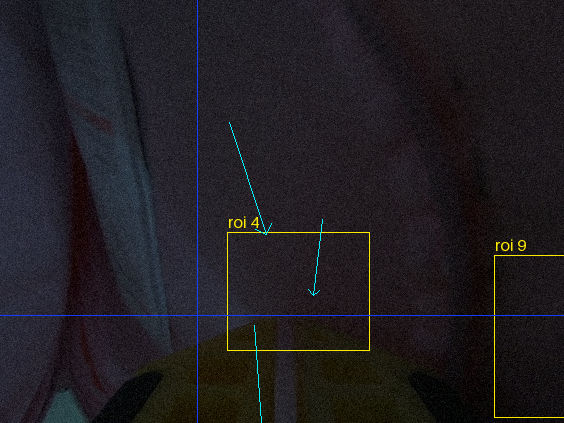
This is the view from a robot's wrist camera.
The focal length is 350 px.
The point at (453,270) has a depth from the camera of 8cm.
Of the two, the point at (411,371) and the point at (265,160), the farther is the point at (265,160).
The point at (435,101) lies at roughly 7cm from the camera.
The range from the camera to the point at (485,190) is 7cm.
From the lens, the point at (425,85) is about 7cm away.
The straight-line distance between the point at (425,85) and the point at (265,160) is 5cm.
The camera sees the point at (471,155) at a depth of 7cm.
